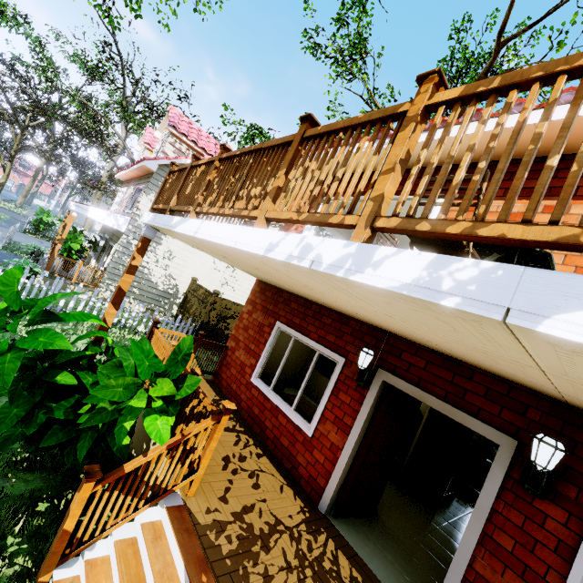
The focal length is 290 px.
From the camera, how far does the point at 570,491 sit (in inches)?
106

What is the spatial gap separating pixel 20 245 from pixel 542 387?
22879mm

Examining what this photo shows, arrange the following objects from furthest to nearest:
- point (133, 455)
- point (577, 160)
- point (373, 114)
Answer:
point (133, 455) > point (373, 114) > point (577, 160)

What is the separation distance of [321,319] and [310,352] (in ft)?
13.1

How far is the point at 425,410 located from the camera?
6414mm

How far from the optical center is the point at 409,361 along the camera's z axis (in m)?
4.13

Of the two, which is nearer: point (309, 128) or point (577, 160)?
point (577, 160)

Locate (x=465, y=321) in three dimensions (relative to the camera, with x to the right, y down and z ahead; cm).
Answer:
(74, 13, 124)

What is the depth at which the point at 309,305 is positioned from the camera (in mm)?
5898

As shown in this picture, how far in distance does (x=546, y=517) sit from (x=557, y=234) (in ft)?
10.7

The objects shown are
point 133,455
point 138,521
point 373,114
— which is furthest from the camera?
point 133,455

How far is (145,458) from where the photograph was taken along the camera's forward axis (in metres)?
3.00

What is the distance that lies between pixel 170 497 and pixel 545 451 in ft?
12.8

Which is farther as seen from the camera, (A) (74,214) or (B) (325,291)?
(A) (74,214)

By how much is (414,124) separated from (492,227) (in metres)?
0.83

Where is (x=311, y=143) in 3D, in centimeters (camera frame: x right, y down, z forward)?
(17, -121, 238)

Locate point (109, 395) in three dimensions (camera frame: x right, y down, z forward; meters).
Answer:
(-1.71, 0.98, 2.74)

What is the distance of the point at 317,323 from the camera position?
5.57m

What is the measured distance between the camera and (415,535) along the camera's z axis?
4.71 m

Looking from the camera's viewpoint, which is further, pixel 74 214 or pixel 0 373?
pixel 74 214

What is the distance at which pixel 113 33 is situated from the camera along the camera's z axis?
1449 inches

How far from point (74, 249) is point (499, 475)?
51.9 ft

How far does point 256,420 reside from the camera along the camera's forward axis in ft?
19.1
